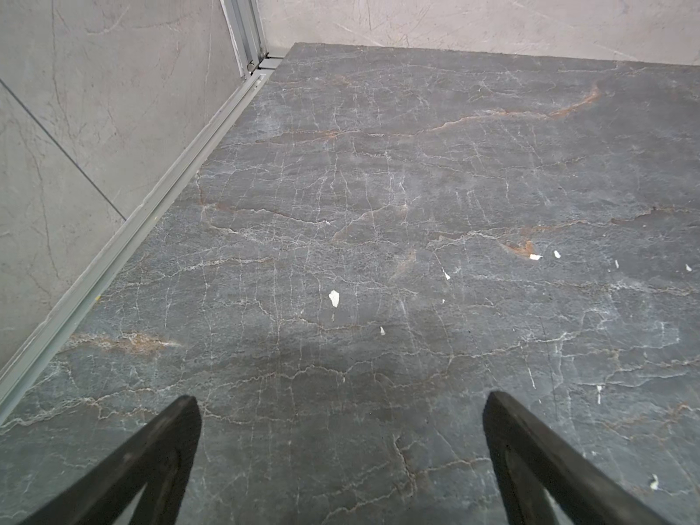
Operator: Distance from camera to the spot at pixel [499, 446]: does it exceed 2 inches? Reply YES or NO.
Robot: YES
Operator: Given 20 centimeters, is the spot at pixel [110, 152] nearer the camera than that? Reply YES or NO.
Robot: NO
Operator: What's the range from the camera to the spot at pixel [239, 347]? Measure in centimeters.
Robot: approx. 16.9 centimeters
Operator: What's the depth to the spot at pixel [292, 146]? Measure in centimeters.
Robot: approx. 27.2 centimeters
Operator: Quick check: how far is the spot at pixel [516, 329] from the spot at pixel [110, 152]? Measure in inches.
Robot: approx. 13.4 inches
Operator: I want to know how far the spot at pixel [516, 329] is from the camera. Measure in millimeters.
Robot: approx. 167 millimeters
